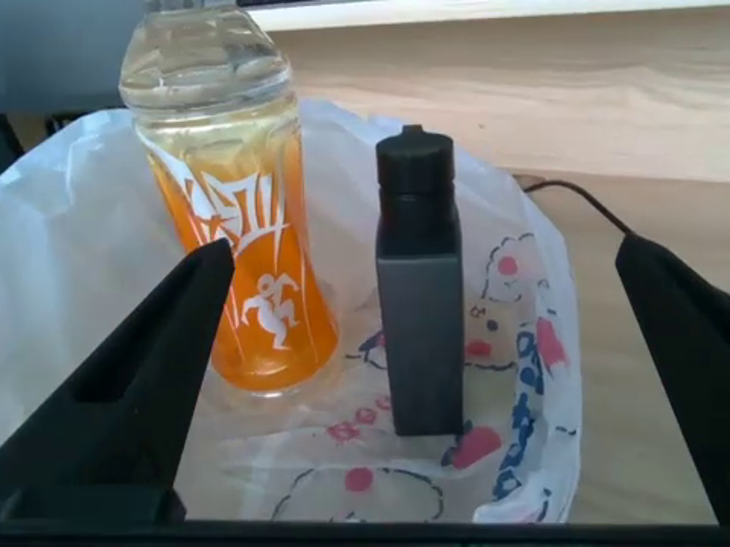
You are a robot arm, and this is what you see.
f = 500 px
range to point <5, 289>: 20.3 cm.
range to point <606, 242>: 38.3 cm.
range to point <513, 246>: 24.7 cm.
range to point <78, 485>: 6.5 cm.
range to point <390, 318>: 20.9 cm.
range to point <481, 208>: 26.4 cm.
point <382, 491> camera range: 22.0 cm.
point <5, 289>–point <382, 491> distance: 17.8 cm.
